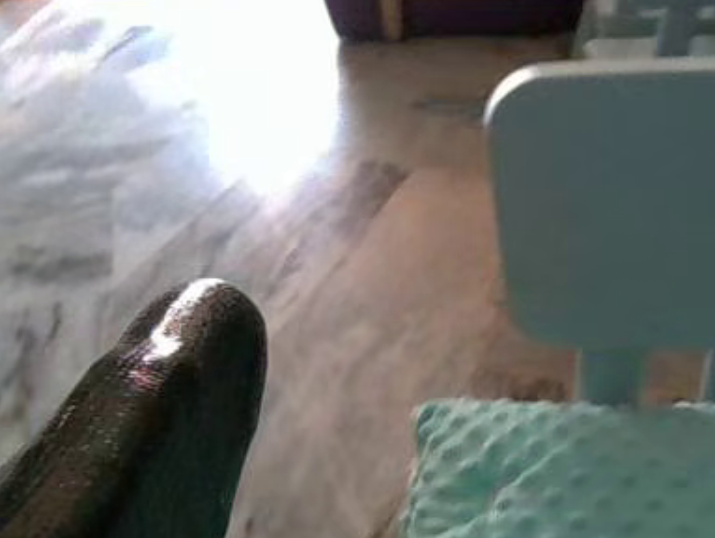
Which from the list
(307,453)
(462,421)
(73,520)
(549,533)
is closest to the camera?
(73,520)

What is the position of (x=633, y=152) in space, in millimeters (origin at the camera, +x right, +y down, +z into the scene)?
(163, -70, 429)

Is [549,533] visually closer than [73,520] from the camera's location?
No

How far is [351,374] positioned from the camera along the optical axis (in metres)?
1.118

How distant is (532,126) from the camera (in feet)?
1.413

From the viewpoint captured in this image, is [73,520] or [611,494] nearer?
[73,520]

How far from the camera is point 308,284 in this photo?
4.200 ft

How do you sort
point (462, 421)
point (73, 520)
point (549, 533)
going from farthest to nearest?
1. point (462, 421)
2. point (549, 533)
3. point (73, 520)

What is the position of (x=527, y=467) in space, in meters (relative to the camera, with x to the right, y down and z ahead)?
(0.104, 0.121, 0.448)

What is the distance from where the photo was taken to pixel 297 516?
95.1 cm

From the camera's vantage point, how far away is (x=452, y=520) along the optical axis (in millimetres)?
439

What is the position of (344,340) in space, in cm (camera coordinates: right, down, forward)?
(-1.8, 11.0, 117.3)

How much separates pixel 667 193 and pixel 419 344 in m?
0.737

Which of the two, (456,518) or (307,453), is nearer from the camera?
(456,518)

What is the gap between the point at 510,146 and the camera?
1.433 ft

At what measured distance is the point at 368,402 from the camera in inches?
42.31

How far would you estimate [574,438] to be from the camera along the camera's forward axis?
0.458 meters

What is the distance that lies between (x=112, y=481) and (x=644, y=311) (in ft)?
1.528

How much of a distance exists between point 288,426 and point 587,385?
612 mm

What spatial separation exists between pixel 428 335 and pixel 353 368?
0.421ft

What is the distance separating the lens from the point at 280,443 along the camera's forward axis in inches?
40.89

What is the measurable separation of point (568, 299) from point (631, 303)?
0.043 m
